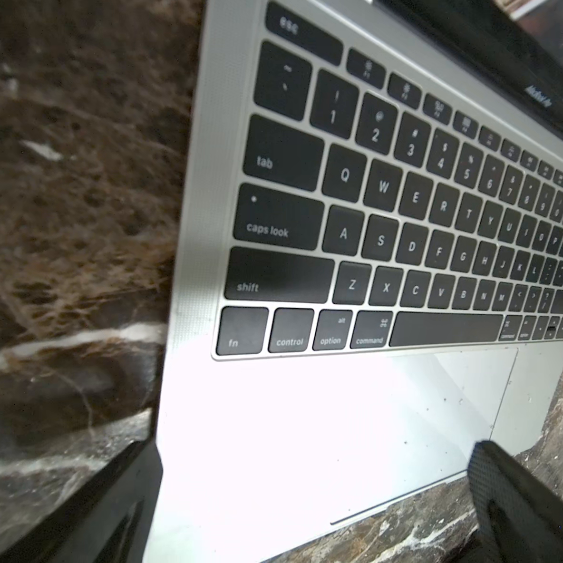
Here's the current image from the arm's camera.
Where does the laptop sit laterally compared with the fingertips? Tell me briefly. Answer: Maybe 3.9 centimetres right.
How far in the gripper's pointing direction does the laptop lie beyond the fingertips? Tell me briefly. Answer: 7.0 centimetres or so.
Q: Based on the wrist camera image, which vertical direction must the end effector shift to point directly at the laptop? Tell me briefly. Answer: Up, in its own frame.
